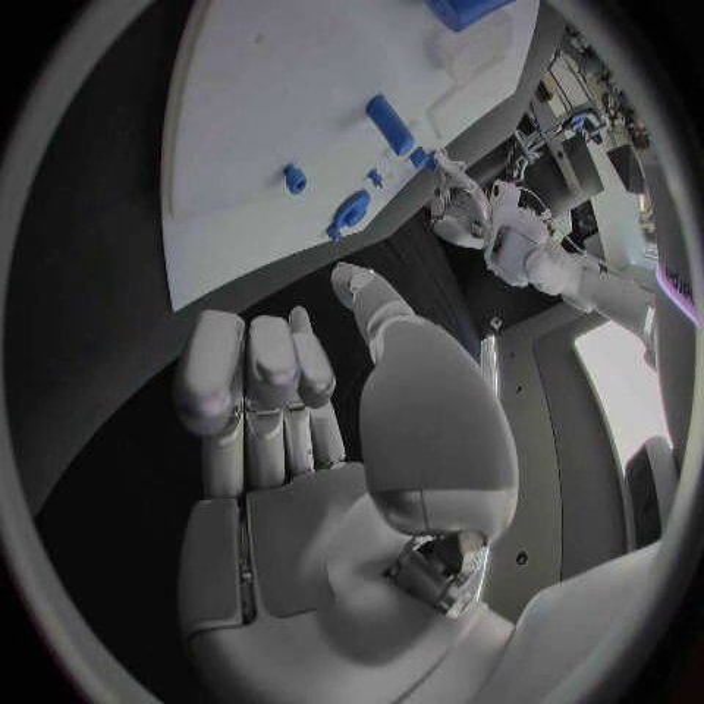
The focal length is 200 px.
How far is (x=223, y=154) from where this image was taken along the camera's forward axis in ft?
0.220

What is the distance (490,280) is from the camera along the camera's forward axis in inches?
86.52

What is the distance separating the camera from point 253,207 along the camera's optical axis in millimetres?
128

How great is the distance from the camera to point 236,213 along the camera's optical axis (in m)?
0.121

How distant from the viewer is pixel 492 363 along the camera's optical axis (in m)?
2.127

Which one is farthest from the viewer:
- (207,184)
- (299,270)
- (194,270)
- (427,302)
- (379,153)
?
(427,302)

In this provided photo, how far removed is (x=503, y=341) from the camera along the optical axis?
216.4 cm

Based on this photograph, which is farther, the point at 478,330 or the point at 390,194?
the point at 478,330

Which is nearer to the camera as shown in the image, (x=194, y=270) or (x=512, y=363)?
(x=194, y=270)

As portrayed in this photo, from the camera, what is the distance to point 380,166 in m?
0.207

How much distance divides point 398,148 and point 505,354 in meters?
2.724

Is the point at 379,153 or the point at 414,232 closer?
the point at 379,153

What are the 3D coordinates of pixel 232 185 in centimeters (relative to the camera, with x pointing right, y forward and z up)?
(-6.7, 8.9, 7.8)

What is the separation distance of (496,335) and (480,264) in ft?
2.715

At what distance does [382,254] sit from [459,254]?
169.6 centimetres

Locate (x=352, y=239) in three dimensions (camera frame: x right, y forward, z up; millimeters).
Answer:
(13, 471, 226)

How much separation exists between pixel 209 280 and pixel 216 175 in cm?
11.6

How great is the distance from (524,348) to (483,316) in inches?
28.64

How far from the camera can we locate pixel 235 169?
8.0cm

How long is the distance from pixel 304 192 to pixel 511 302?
302.9cm

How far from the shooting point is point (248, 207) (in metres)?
0.125

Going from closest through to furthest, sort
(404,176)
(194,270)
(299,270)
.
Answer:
1. (194,270)
2. (404,176)
3. (299,270)

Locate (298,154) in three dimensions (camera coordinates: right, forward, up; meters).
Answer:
(-0.033, 0.105, 0.105)
